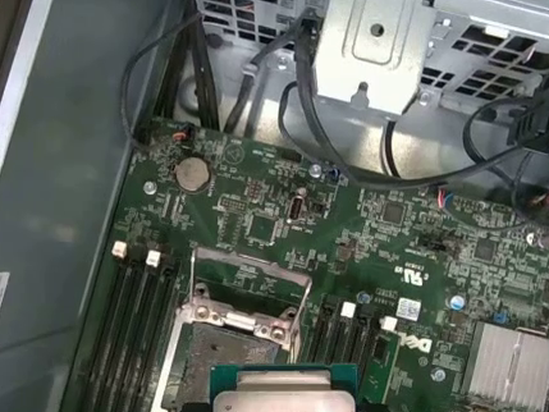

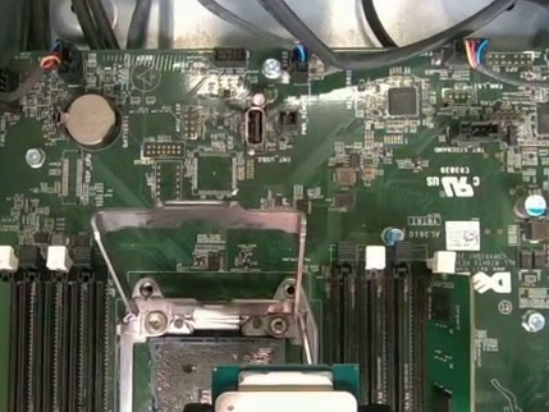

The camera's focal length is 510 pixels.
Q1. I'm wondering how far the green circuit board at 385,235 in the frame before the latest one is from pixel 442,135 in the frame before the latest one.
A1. 7.7 cm

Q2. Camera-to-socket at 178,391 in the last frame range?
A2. 18.8 cm

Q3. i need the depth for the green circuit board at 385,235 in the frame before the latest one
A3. 30.6 cm

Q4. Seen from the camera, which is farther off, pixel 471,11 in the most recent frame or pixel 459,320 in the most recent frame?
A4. pixel 471,11 in the most recent frame

